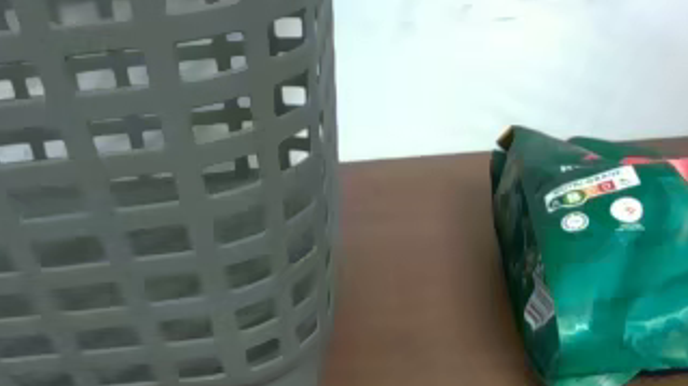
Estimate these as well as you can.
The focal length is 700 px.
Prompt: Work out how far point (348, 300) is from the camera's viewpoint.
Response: 430 mm from the camera.

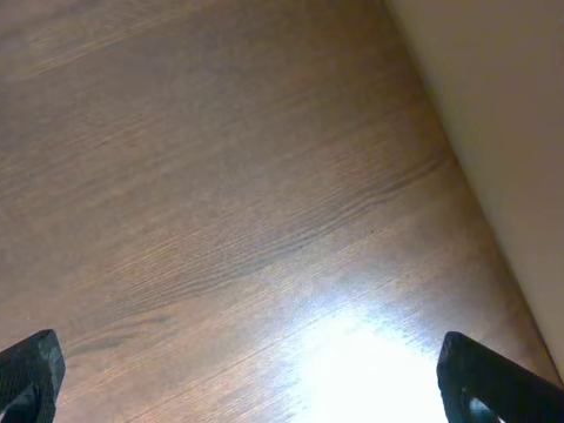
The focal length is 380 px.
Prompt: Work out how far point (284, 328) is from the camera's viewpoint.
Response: 406 mm from the camera.

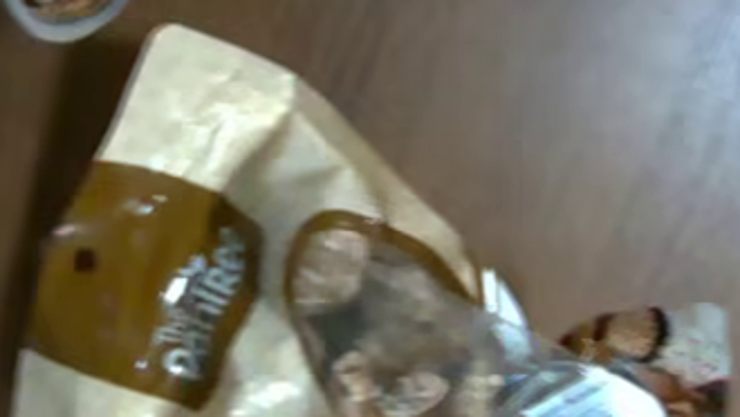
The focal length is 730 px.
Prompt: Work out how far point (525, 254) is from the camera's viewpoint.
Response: 260 mm from the camera.

